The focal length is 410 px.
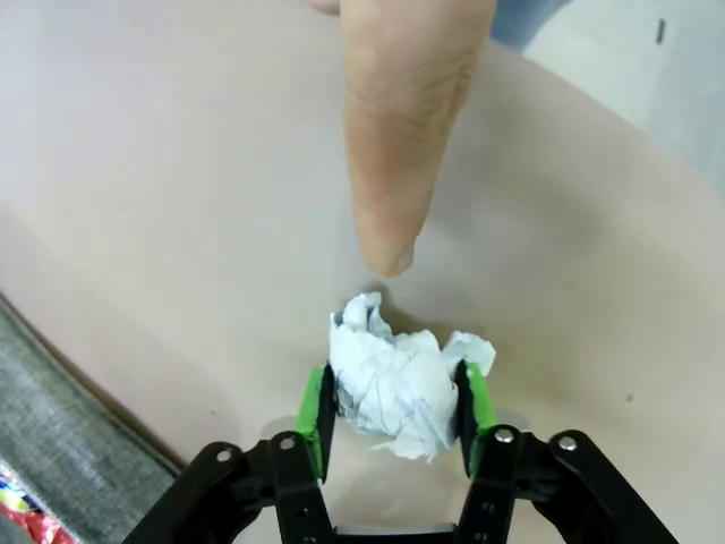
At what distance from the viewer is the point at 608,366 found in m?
0.144

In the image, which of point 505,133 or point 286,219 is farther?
point 286,219

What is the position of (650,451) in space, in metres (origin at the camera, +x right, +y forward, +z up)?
(0.133, 0.146, -0.078)

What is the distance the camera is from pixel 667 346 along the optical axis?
0.137 metres

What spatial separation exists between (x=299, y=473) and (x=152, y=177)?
0.482 ft

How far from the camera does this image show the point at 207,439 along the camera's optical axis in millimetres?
194

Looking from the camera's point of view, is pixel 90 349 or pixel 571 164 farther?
pixel 90 349

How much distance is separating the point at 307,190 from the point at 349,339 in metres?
0.059

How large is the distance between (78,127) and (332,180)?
0.493ft

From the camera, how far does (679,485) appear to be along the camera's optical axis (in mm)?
145

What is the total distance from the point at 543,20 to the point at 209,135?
0.145m

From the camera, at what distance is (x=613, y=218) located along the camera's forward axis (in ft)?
0.440

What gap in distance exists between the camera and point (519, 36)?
0.132 metres

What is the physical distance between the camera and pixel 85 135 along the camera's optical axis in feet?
0.582

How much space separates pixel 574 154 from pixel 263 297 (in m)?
0.135

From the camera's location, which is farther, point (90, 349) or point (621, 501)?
point (90, 349)

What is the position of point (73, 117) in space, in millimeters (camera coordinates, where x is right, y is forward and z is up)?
(-158, 178, 91)

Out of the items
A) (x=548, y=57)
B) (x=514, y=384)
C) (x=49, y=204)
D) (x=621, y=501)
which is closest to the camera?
(x=621, y=501)

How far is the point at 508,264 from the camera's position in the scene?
0.481ft

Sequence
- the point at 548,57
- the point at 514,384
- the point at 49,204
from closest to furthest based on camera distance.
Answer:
the point at 548,57
the point at 514,384
the point at 49,204

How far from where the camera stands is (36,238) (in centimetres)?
19.9

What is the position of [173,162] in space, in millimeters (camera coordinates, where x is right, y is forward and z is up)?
(-83, 168, 53)

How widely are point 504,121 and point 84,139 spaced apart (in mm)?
204
